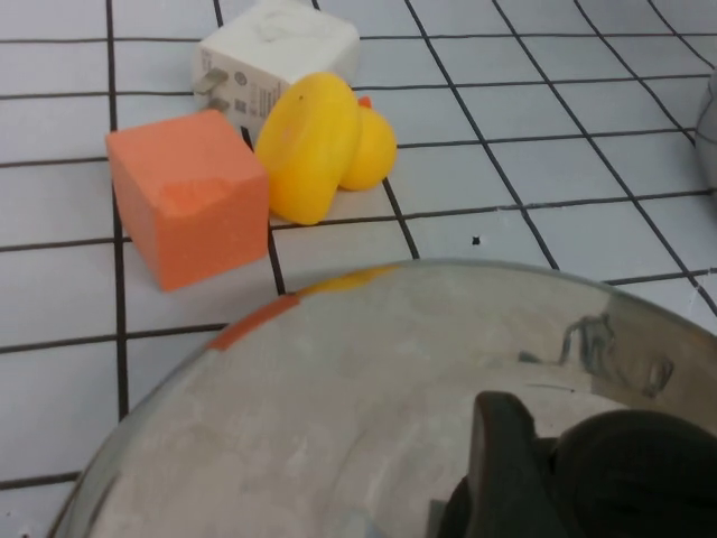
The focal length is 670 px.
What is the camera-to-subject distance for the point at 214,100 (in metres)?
0.261

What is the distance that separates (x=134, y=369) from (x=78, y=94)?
0.136 m

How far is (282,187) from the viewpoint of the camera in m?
0.217

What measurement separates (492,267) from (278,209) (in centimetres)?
7.3

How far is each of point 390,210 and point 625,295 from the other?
85 mm

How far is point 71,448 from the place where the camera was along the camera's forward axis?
16.6 cm

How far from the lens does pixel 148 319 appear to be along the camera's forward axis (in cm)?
19.6

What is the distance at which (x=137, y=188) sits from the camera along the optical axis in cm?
18.5

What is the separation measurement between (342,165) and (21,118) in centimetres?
12.5

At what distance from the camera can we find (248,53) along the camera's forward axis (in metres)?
0.249

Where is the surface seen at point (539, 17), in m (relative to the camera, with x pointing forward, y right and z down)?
(0.376, 0.102, -0.144)

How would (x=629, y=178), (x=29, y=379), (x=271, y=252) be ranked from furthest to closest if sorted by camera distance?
(x=629, y=178) → (x=271, y=252) → (x=29, y=379)

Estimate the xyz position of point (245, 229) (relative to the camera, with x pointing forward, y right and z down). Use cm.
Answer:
(20.4, -3.3, -1.5)

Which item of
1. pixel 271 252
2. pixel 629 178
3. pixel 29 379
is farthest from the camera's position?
pixel 629 178

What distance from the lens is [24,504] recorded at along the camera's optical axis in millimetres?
155

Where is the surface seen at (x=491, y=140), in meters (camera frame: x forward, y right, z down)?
(0.286, 0.058, -0.058)

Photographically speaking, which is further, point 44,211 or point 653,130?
point 653,130

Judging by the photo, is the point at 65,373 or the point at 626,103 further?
the point at 626,103

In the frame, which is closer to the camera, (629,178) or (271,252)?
(271,252)

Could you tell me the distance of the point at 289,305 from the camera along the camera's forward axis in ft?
0.596

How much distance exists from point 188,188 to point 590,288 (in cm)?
11.9

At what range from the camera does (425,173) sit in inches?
10.39

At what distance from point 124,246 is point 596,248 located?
163 millimetres
